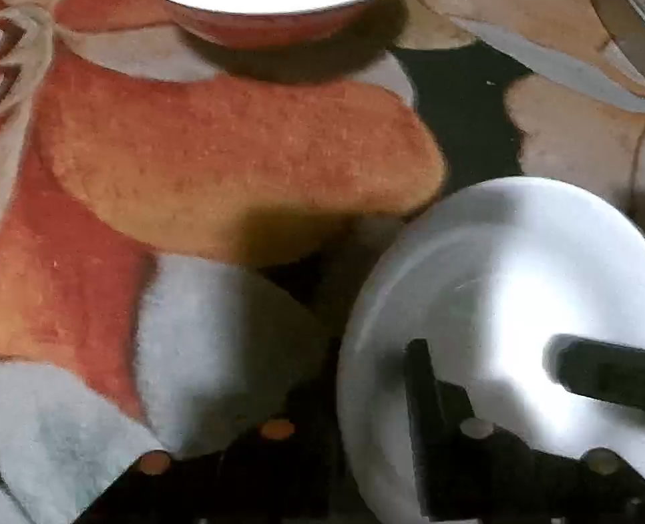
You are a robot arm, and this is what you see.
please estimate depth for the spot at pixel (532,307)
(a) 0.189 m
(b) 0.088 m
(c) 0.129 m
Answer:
(c)
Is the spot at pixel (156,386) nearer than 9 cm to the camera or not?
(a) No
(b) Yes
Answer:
(a)
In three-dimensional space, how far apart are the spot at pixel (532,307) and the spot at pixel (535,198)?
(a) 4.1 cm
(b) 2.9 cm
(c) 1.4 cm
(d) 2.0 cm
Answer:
(a)
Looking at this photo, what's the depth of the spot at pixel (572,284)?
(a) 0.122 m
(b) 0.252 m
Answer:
(a)
